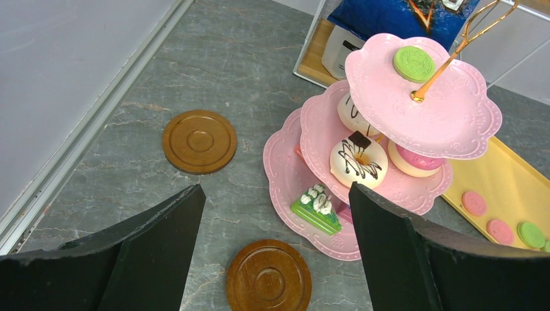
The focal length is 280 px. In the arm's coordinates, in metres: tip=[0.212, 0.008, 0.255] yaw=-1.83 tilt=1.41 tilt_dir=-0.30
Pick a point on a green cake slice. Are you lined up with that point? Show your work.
Green cake slice: pixel (312, 201)
Spot straight below the gripper: (235, 263)
Offset right in the picture ≈ 0.096 m
Offset up in the picture ≈ 0.078 m
Picture right, in the arm's axes = (cos(yaw), sin(yaw)) = (cos(-1.83), sin(-1.83)) = (-0.256, -0.967)
Picture up, in the arm's axes = (-sin(yaw), cos(yaw)) = (0.967, -0.256)
Move = offset right × picture right + offset up × picture up = 0.096 × (-0.256, -0.967) + 0.078 × (0.967, -0.256) = (0.051, -0.113) m
Goal = tip + move = (0.212, 0.008) + (0.051, -0.113) = (0.263, -0.105) m
Length of the move = √(0.051² + (-0.113)²) = 0.124 m
Lined up (within 0.02 m)? 0.124 ≥ 0.02, so no
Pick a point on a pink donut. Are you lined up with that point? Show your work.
Pink donut: pixel (419, 165)
Spot straight below the gripper: (235, 263)
Offset right in the picture ≈ 0.200 m
Offset up in the picture ≈ 0.096 m
Picture right, in the arm's axes = (cos(yaw), sin(yaw)) = (cos(-1.83), sin(-1.83)) = (-0.256, -0.967)
Picture up, in the arm's axes = (-sin(yaw), cos(yaw)) = (0.967, -0.256)
Move = offset right × picture right + offset up × picture up = 0.200 × (-0.256, -0.967) + 0.096 × (0.967, -0.256) = (0.042, -0.218) m
Goal = tip + move = (0.212, 0.008) + (0.042, -0.218) = (0.254, -0.210) m
Length of the move = √(0.042² + (-0.218)²) = 0.222 m
Lined up (within 0.02 m)? 0.222 ≥ 0.02, so no
